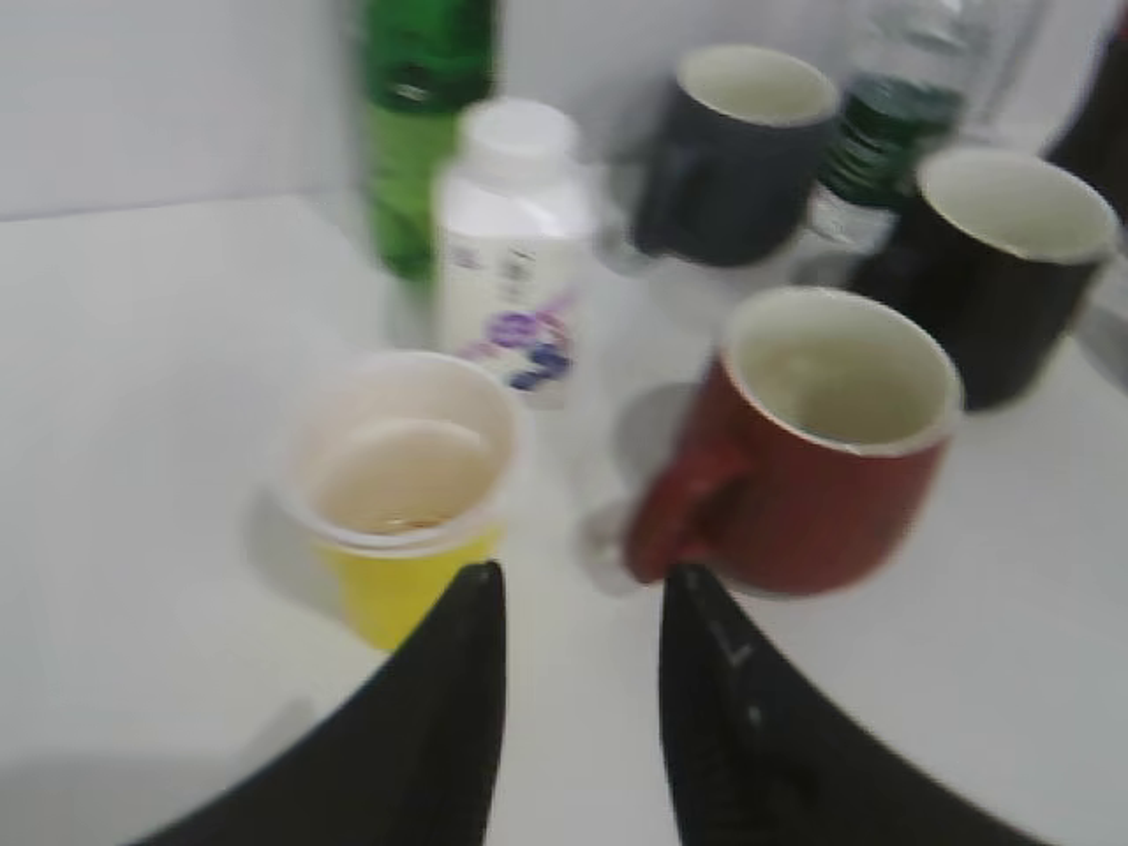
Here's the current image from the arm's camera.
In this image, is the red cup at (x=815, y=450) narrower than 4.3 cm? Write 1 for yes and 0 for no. 0
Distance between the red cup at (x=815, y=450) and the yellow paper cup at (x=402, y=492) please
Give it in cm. 13.1 cm
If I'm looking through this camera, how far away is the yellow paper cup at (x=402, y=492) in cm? 28.5 cm
